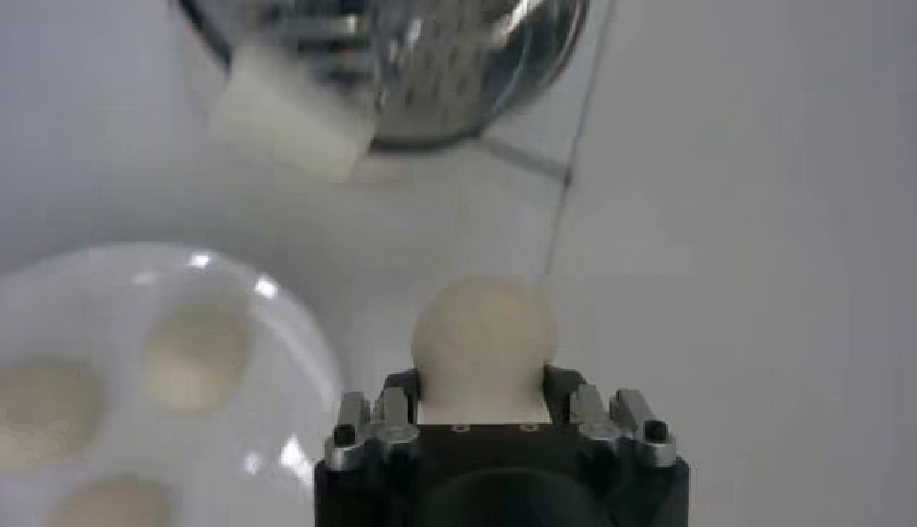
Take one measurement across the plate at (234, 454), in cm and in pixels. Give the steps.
True size: about 20.5 cm
Edges: (171, 245), (171, 487)
Apparent size = 487 - 245 = 242 px
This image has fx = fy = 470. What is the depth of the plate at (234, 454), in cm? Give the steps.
Depth = focal length * true size / apparent size = 470 * 20.5 / 242 = 39.8 cm
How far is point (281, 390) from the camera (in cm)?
43.9
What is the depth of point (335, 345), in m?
0.471
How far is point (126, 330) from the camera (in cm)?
38.3
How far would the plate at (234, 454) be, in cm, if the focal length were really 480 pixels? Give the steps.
Depth = focal length * true size / apparent size = 480 * 20.5 / 242 = 40.7 cm
